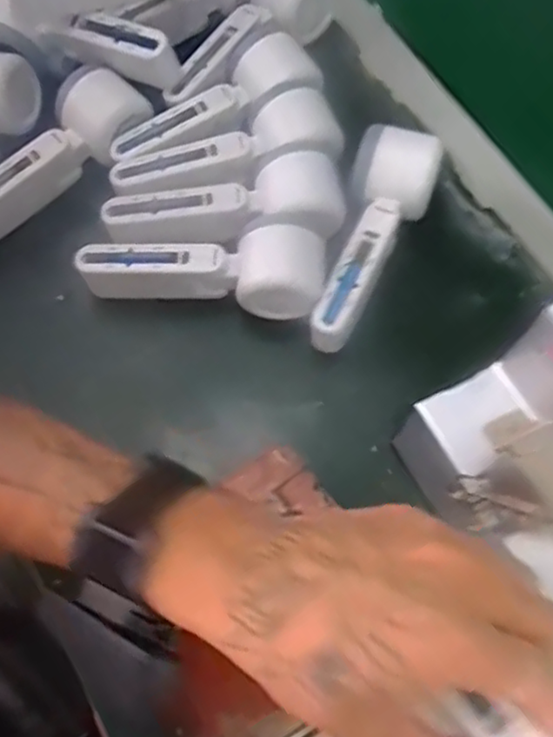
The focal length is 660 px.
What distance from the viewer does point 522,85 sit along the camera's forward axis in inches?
43.95

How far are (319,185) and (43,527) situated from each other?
12.51 inches

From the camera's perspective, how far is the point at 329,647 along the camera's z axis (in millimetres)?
231

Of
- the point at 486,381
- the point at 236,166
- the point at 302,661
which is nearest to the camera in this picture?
the point at 302,661

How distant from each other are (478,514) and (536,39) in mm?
962

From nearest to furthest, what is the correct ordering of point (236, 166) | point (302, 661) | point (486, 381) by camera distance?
point (302, 661) < point (486, 381) < point (236, 166)

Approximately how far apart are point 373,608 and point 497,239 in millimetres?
336

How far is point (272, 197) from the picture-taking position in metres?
0.476

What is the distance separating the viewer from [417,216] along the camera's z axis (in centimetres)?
47.7

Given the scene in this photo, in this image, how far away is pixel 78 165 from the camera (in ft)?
1.590

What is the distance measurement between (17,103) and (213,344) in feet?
0.749

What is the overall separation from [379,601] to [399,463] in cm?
21.3

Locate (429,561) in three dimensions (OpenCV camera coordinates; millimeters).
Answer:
(55, 70, 242)

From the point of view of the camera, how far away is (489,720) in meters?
0.268

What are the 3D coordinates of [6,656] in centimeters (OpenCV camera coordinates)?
(-21.2, 22.6, 49.6)

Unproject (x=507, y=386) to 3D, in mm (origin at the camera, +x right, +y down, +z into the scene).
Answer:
(124, 10, 367)

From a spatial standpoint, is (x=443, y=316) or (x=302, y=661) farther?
(x=443, y=316)

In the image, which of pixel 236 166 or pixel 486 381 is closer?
pixel 486 381

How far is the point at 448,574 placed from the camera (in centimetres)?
23.9

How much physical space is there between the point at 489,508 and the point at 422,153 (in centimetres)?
24.3

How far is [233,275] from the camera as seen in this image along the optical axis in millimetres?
441

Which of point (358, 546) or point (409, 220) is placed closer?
point (358, 546)

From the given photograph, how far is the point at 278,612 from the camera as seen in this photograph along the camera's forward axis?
9.45 inches
